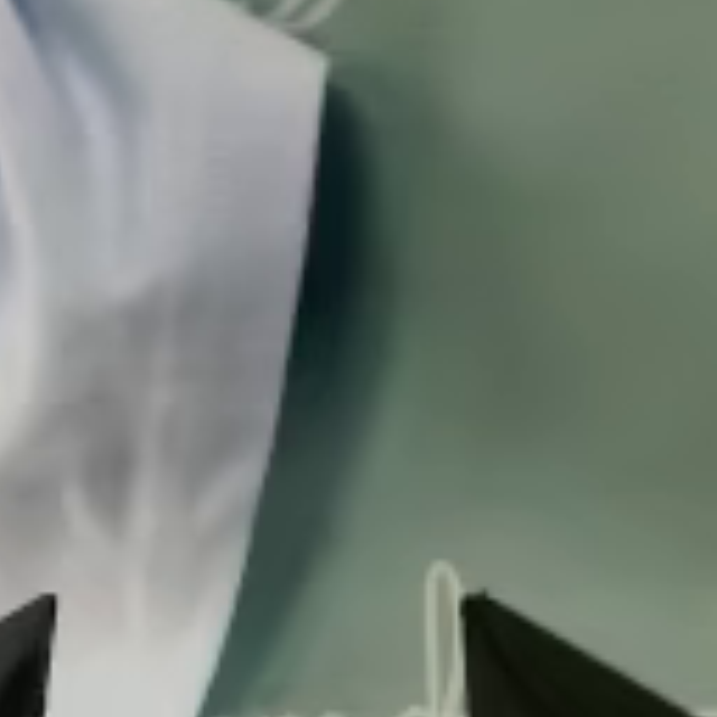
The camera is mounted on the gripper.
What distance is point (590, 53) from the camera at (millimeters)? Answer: 175 mm
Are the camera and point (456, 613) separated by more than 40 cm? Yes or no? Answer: no
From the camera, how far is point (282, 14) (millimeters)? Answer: 205 mm
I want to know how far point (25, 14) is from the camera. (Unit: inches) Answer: 9.3 in
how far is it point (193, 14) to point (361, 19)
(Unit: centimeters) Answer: 3.2 cm
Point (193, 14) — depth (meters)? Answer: 0.211 m
